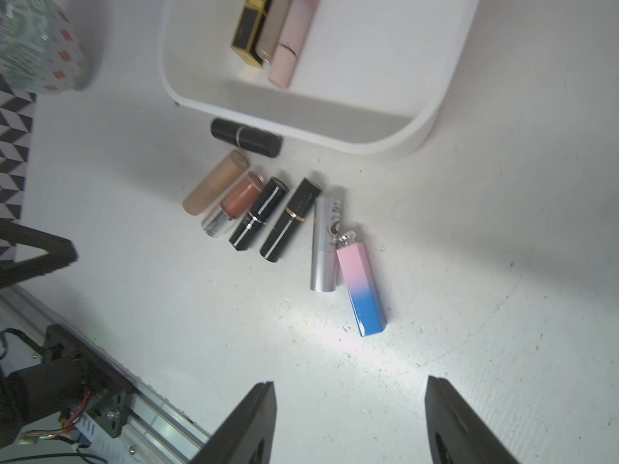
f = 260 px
Input: am i left of the pink-and-blue lipstick at pixel 361,293
(A) Yes (B) No
Output: A
Input: lateral offset of the silver lipstick at pixel 323,249 from the gripper fingers?
Output: 10mm left
Input: How far does the hand have to reach forward to get level with the pink-and-blue lipstick at pixel 361,293?
(A) 222mm (B) 52mm (C) 25mm (D) 107mm
Output: D
